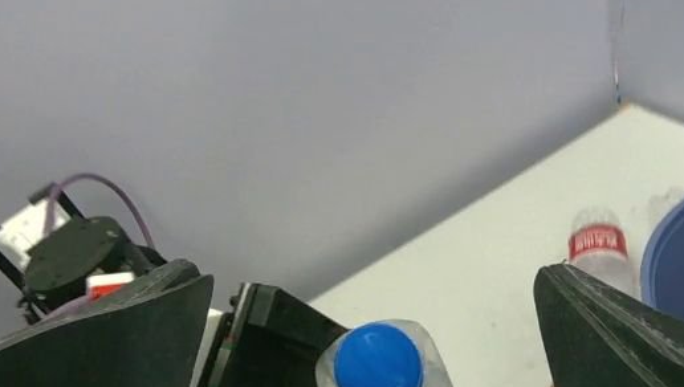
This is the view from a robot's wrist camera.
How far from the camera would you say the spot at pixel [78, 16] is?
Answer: That's 65.0 centimeters.
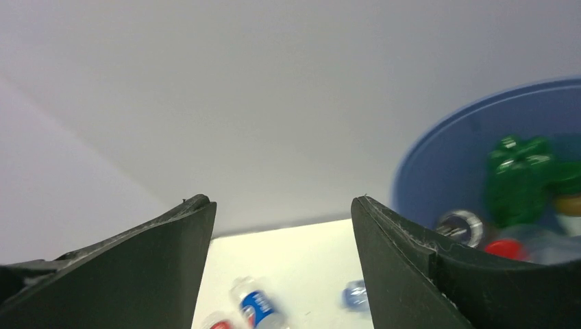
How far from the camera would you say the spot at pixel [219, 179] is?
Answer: That's 73.4 centimeters.
